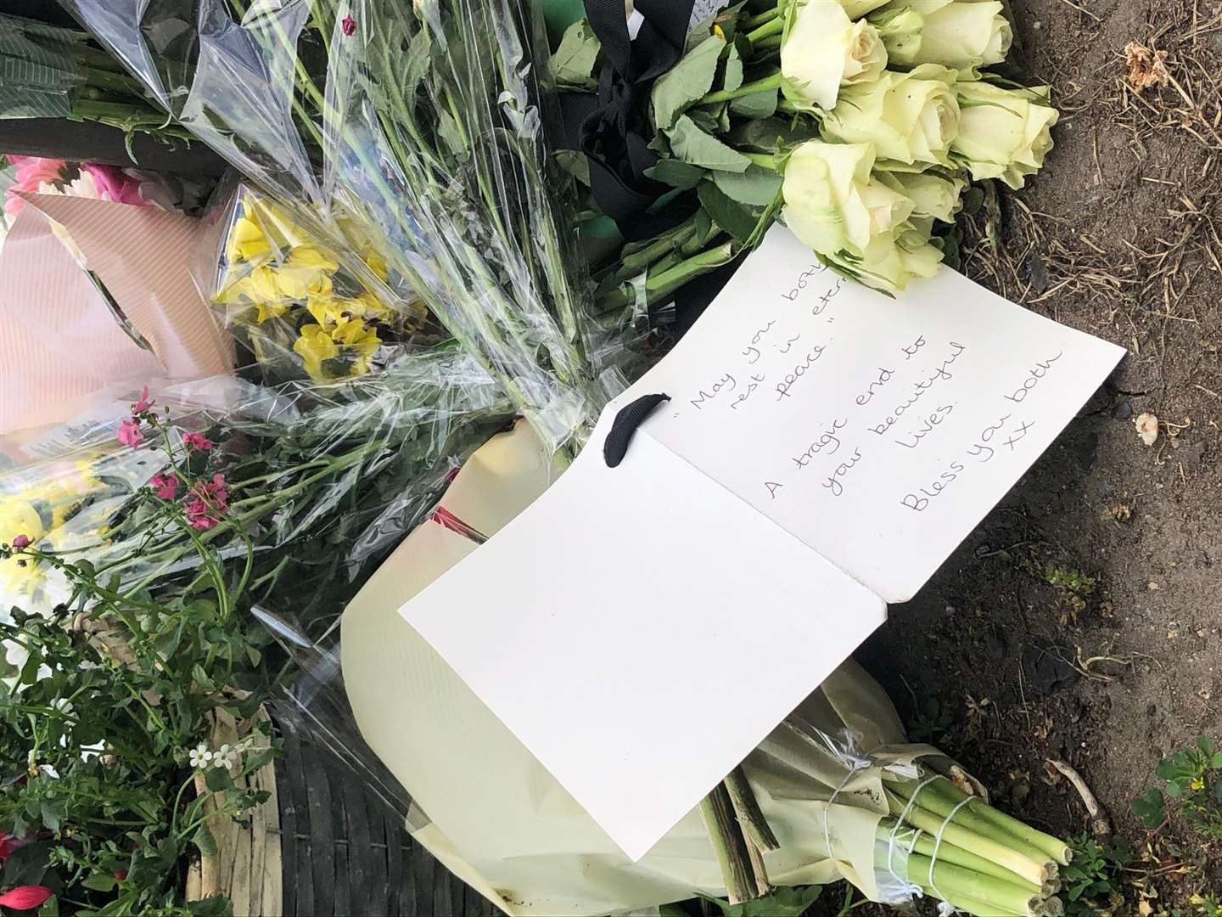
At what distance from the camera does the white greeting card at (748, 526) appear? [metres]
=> That's 0.539 metres.
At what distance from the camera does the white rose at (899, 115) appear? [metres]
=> That's 0.503 metres.
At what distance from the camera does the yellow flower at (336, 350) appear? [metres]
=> That's 0.644 metres.
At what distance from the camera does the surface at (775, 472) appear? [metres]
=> That's 0.547 metres.
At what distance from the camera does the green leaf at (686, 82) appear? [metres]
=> That's 0.542 metres.
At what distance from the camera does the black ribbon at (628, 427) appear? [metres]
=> That's 0.561 metres.
